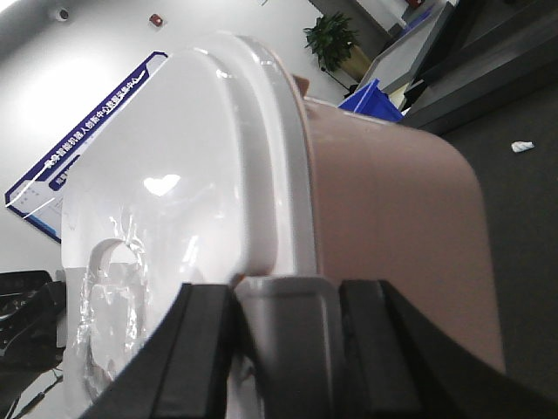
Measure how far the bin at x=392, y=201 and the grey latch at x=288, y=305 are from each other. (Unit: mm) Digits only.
57
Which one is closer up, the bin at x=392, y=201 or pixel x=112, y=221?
bin at x=392, y=201
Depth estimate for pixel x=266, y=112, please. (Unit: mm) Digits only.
124
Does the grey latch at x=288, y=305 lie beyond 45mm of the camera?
yes
